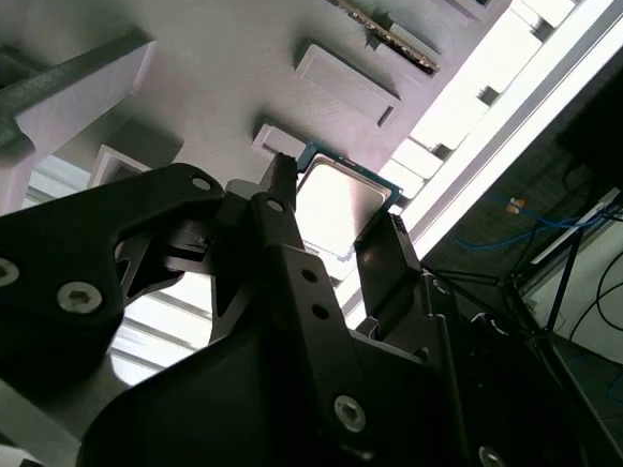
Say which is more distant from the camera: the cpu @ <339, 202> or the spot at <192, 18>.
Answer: The spot at <192, 18> is deeper.
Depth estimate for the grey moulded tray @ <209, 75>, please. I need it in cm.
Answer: About 22.5 cm from the camera.
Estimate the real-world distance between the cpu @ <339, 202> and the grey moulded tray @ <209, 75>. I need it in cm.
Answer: 12.3 cm or so.
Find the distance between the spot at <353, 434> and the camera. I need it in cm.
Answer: About 6.2 cm.
